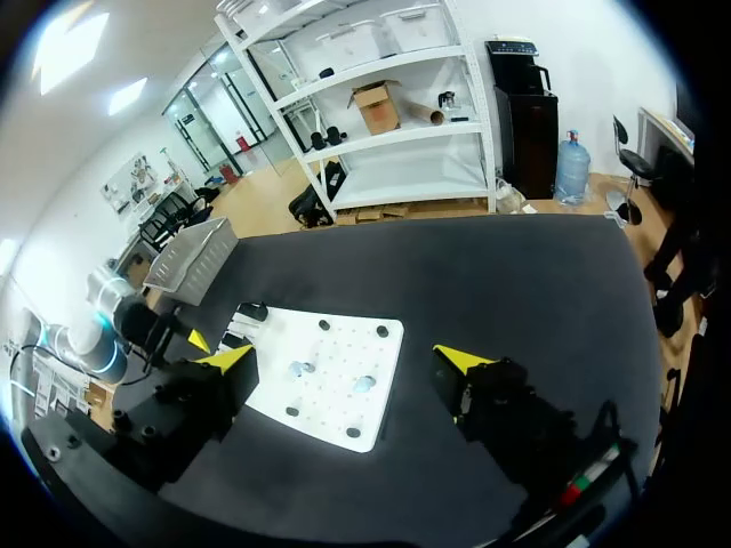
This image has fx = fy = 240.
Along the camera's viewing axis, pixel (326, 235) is 0.46 m out.
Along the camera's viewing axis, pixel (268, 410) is 0.26 m out.
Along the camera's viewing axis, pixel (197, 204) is 2.86 m out.
